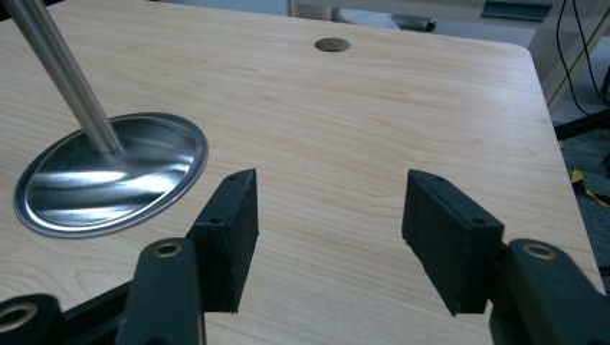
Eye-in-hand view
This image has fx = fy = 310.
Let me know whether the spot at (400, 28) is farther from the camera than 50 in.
Yes.
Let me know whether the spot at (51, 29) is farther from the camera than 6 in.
Yes.
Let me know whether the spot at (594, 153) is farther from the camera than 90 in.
No.
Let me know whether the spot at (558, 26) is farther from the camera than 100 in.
No.
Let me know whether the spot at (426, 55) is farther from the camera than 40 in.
No.
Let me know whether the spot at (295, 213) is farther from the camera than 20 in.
No.
